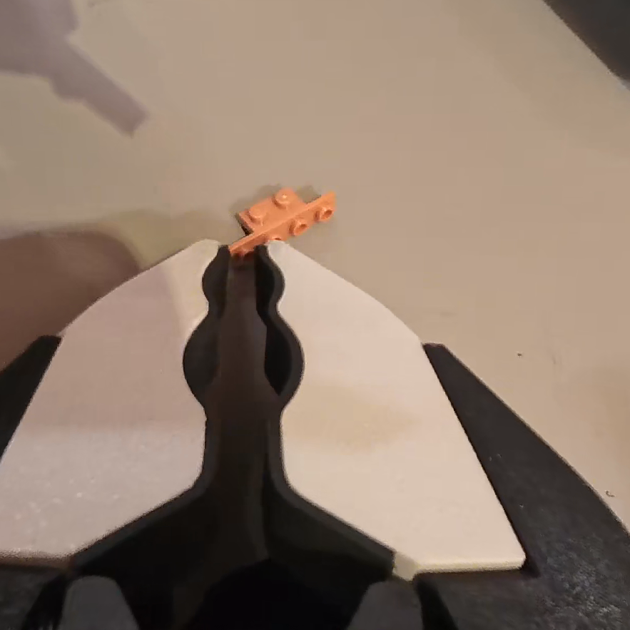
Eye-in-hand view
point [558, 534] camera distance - 73mm
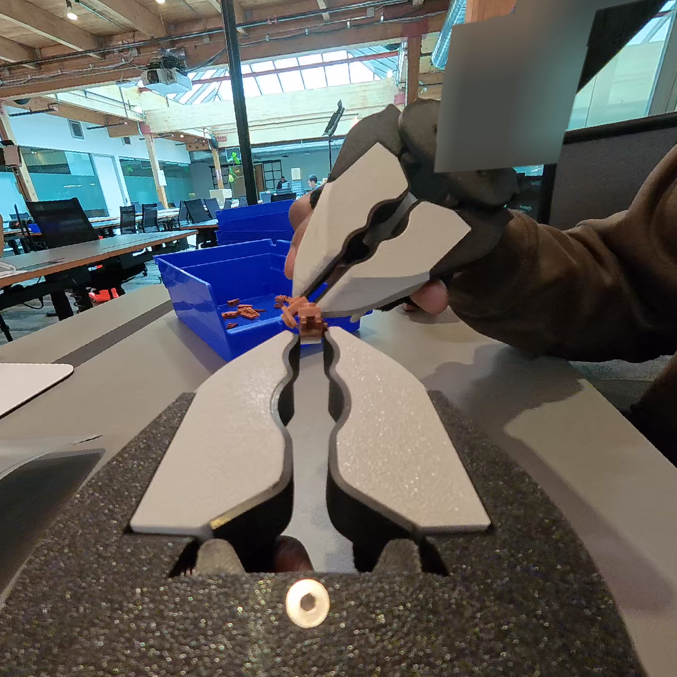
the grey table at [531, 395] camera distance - 334mm
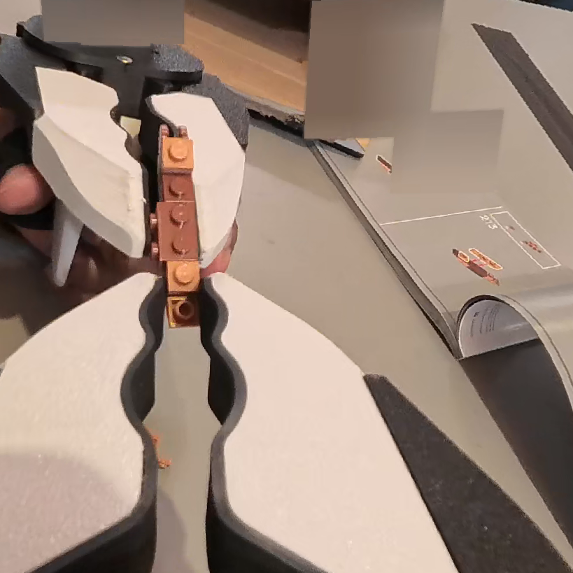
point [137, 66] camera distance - 210mm
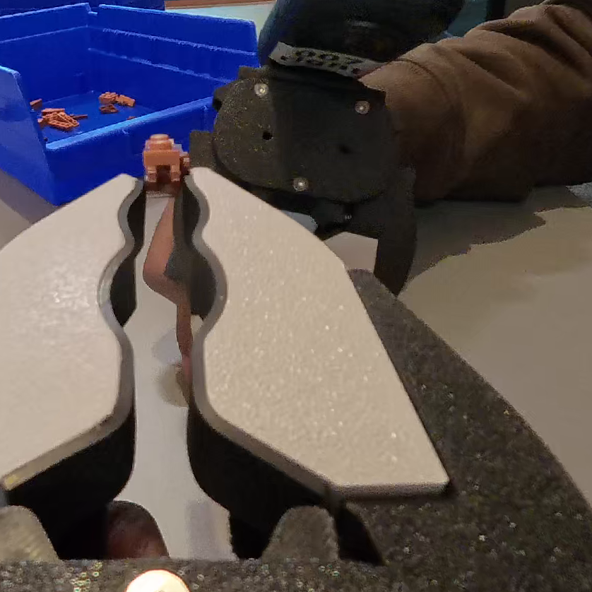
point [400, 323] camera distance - 92mm
